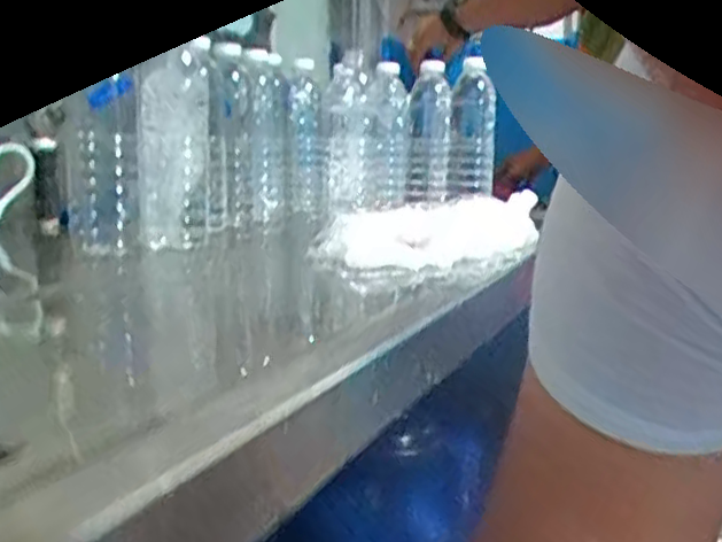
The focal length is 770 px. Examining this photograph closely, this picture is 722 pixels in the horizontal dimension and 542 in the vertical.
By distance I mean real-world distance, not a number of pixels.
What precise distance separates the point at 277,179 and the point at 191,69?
271 mm

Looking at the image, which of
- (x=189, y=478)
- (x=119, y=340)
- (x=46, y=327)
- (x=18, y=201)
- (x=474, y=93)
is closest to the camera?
(x=189, y=478)

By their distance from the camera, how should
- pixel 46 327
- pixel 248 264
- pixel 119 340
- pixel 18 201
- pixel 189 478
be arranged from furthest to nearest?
pixel 248 264, pixel 18 201, pixel 46 327, pixel 119 340, pixel 189 478

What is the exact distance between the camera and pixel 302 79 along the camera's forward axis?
1.047 metres

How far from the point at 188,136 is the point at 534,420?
1.609ft

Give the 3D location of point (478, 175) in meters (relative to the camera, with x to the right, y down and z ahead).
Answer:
(0.155, -0.127, 1.012)

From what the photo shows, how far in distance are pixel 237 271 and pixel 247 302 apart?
4.2 cm

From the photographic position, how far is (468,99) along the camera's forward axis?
3.320 feet

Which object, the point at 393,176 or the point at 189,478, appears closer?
the point at 189,478

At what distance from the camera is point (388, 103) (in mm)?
1045

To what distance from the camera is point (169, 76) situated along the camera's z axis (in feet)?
2.230

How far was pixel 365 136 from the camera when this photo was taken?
1.012 meters

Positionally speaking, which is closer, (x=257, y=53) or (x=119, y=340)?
(x=119, y=340)

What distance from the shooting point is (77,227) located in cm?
65.0

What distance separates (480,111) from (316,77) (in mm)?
243

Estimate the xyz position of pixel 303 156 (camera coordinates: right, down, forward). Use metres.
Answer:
(-0.077, -0.154, 1.034)

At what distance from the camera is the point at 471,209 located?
29.21 inches

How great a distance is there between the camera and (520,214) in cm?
73.8

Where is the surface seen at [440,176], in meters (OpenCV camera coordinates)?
(0.108, -0.129, 1.042)

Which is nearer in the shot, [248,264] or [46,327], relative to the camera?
[46,327]

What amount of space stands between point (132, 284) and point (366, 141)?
0.439 metres

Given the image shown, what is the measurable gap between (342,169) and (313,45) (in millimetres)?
220

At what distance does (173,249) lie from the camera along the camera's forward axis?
0.711 metres
